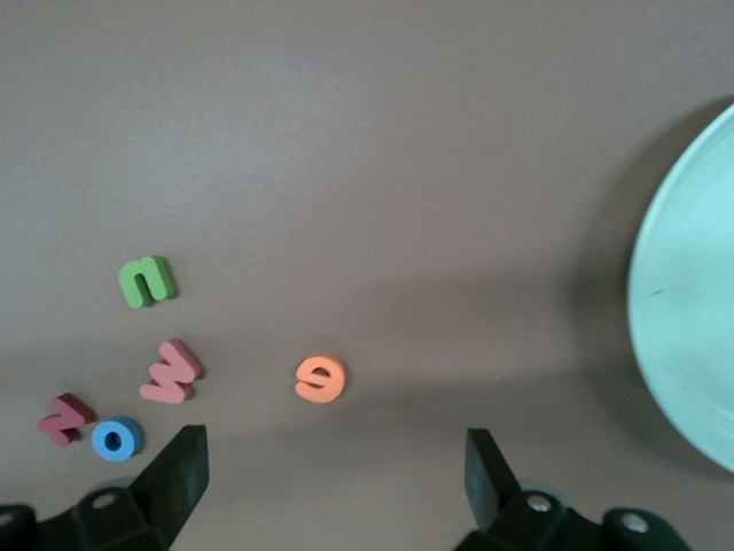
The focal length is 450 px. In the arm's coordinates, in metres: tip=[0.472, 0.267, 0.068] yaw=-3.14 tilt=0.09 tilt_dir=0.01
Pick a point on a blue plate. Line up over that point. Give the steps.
Blue plate: at (681, 272)
Going straight down, the gripper lands at: (361, 371)
Error right in the image ≈ 0.157 m
Error up in the image ≈ 0.054 m
Image right, in the arm's axes = (cos(yaw), sin(yaw)) = (cos(-3.14), sin(-3.14)) = (-1.000, -0.002)
Image up, in the arm's axes = (-sin(yaw), cos(yaw)) = (0.002, -1.000)
Move = error right · image right + error up · image up = 0.157 · (-1.000, -0.002) + 0.054 · (0.002, -1.000) = (-0.157, -0.054) m
New position = tip + move = (0.472, 0.267) + (-0.157, -0.054) = (0.315, 0.213) m
Distance to move = √((-0.157)² + (-0.054)²) = 0.166 m
Lined up already (within 0.02 m)? 0.166 ≥ 0.02, so no
